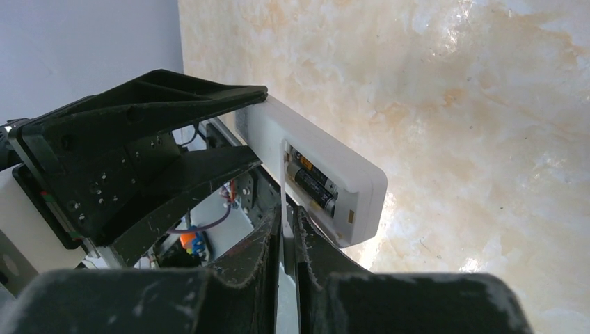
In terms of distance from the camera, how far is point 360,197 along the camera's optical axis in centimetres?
11.9

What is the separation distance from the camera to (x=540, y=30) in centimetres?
15.1

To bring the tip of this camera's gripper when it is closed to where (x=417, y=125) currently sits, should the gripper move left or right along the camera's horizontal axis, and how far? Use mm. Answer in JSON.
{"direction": "right", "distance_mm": 95}

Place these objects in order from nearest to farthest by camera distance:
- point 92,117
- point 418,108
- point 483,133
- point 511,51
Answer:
point 92,117
point 511,51
point 483,133
point 418,108

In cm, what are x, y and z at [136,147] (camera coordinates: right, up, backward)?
(-9.9, 1.4, -18.6)

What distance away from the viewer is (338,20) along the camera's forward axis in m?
0.26

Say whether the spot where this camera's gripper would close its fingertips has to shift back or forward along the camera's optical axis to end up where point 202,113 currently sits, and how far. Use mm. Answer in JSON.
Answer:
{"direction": "forward", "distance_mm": 25}

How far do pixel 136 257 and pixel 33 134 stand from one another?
3.16 inches

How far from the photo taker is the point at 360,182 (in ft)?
0.39

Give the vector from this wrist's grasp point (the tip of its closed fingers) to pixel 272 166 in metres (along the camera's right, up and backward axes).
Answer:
(-0.010, 0.022, -0.036)

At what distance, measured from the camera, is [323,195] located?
13.8 centimetres

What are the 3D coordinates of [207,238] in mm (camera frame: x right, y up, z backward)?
(-250, -198, -859)

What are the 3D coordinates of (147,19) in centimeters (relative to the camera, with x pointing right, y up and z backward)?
(-30.6, 31.0, -61.9)

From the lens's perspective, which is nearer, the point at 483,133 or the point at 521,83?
the point at 521,83

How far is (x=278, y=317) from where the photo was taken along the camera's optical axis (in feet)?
1.78

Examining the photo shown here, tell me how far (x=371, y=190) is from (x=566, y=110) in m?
0.12

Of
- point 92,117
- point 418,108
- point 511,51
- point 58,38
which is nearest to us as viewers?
point 92,117

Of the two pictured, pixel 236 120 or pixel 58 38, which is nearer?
pixel 236 120

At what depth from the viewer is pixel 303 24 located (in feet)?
0.98

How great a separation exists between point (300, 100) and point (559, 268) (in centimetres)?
25.8

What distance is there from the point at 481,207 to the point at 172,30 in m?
0.69

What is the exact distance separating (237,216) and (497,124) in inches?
19.58

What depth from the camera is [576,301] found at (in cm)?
16.8

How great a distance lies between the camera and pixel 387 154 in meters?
0.25

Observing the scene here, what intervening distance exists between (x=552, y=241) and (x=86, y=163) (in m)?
0.26

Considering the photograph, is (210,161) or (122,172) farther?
(210,161)

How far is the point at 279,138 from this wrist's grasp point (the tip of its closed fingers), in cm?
4.2
